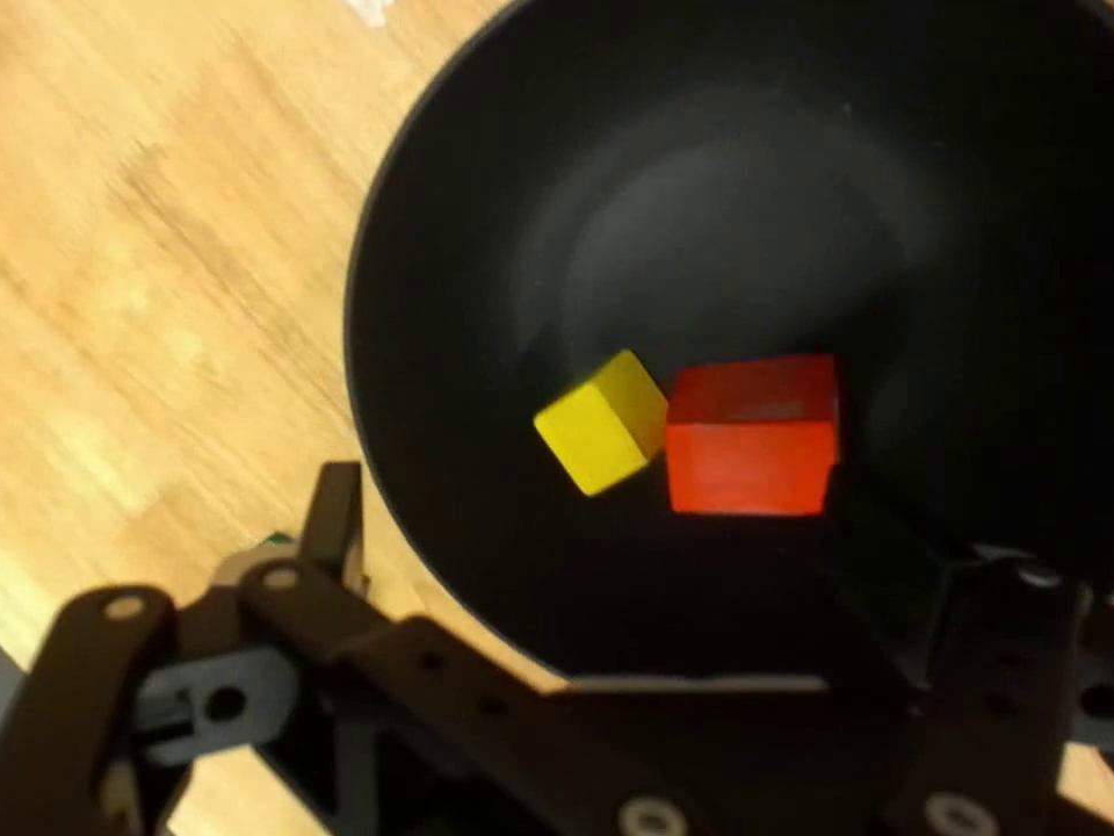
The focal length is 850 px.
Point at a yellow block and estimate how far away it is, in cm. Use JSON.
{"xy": [592, 433], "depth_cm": 23.1}
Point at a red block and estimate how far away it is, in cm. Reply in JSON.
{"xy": [749, 465], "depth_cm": 20.8}
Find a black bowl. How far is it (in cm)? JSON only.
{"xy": [721, 221], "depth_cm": 22.5}
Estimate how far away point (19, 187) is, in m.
0.290
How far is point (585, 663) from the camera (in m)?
0.215
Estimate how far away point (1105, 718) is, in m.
0.115
